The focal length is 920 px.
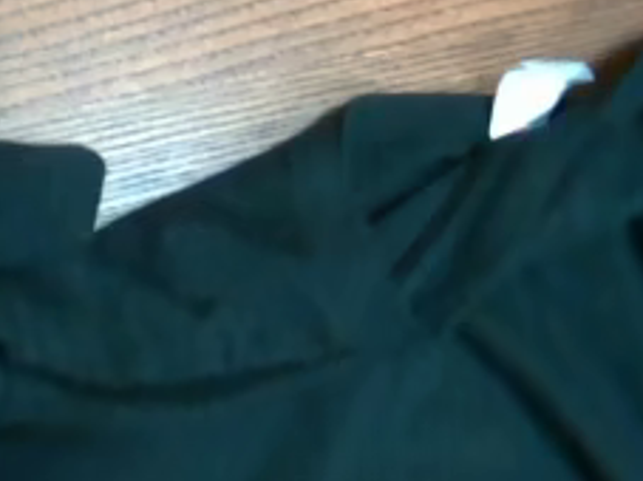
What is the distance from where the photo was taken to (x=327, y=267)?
0.32m

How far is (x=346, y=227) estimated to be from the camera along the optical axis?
0.32 meters

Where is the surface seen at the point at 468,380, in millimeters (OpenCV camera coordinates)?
(50, 49, 347)

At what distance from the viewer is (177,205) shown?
1.004ft

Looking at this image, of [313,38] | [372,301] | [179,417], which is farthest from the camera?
[313,38]

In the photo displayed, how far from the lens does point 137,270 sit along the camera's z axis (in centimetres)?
29.2

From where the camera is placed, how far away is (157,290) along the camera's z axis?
29.4cm

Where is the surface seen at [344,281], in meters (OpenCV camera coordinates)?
(0.006, 0.014, 0.320)

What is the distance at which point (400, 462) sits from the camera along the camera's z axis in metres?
0.33

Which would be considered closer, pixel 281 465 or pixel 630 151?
pixel 281 465

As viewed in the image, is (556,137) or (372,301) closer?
(372,301)

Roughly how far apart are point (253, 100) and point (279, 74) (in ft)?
0.05

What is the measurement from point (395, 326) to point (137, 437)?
0.10 m

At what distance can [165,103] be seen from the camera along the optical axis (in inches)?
12.63

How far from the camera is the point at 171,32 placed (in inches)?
12.82

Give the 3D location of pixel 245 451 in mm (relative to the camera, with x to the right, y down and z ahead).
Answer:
(-26, 70, 311)

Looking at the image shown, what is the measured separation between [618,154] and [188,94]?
0.16 meters

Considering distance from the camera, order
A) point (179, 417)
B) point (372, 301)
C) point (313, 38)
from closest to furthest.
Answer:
1. point (179, 417)
2. point (372, 301)
3. point (313, 38)

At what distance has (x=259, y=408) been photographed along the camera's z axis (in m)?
0.32

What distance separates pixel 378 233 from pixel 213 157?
0.205 ft

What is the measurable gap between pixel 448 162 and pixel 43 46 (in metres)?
0.15

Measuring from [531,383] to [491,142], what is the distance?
8.7 centimetres
